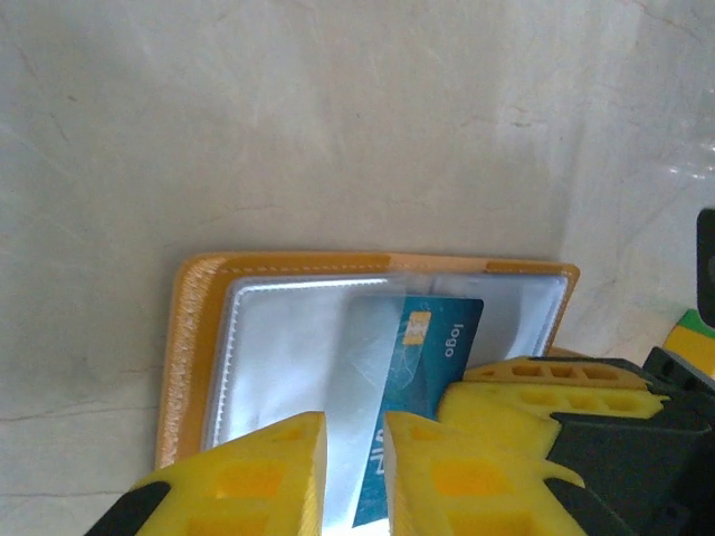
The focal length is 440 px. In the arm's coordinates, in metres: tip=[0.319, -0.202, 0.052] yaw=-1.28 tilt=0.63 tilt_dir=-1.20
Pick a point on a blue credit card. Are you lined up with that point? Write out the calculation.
Blue credit card: at (438, 326)
Where the gripper would land if lowered vertically: (294, 374)
Gap right in the image ≈ 0.049 m
Gap up in the image ≈ -0.002 m
Image right, in the arm's axes = (cos(yaw), sin(yaw)) = (cos(-1.28), sin(-1.28)) = (0.287, -0.958)
Image up, in the arm's axes = (-sin(yaw), cos(yaw)) = (0.958, 0.287)
Move = gap right · image right + gap up · image up = 0.049 · (0.287, -0.958) + (-0.002) · (0.958, 0.287) = (0.012, -0.048) m
Target = tip + move = (0.319, -0.202) + (0.012, -0.048) = (0.331, -0.250) m
Length of the move = √(0.012² + (-0.048)²) = 0.049 m
Lined up (within 0.02 m)? 0.049 ≥ 0.02, so no
